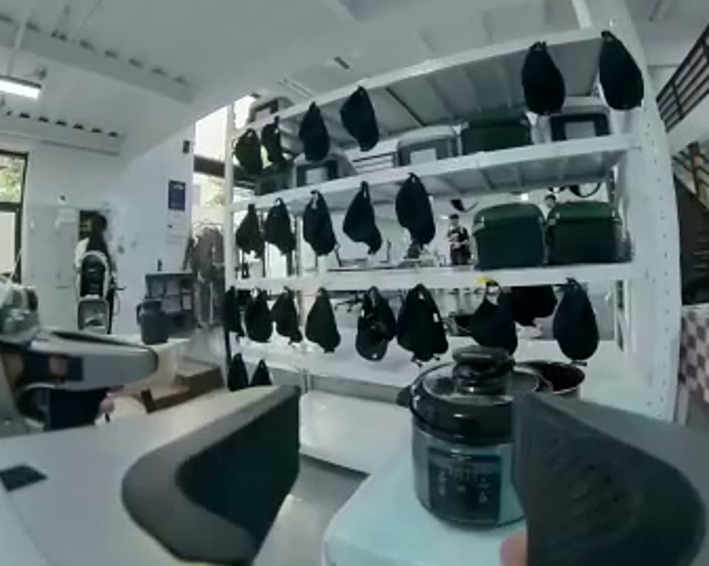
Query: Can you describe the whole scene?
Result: A gripper's two dark jaws frame a view of a bright indoor space, with an electric cooker on a light-colored surface between them. Behind it stands a tall white shelving unit with rows of black bags hanging from its shelves and dark green containers resting on them. A few people can be seen in the background.
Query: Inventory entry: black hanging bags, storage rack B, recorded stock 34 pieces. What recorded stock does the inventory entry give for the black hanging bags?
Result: 34 pieces
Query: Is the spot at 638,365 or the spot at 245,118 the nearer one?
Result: spot at 638,365
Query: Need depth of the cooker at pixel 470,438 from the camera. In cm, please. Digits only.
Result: 42
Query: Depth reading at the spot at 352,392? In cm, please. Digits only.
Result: 213
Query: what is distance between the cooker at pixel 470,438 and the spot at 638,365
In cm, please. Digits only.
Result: 108
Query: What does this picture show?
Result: It shows a gripper's view of a workshop-like room with an electric cooker in front of white shelves hung with black bags.
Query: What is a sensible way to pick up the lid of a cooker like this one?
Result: Grip it by the raised knob on top and lift it straight up, making sure it isn't hot.
